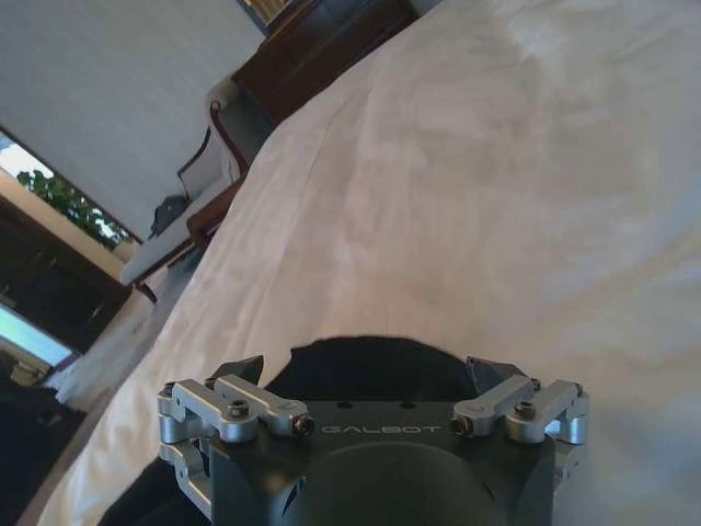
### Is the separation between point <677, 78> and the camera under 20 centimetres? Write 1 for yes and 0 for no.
0

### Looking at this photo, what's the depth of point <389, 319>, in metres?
I'd estimate 0.360 metres.

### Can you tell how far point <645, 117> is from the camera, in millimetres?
It's about 311 millimetres away.

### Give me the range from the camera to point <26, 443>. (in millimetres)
I'd estimate 2595 millimetres.

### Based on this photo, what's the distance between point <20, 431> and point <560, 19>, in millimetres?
They're about 3355 millimetres apart.

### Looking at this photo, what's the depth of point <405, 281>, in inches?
The depth is 14.9 inches.

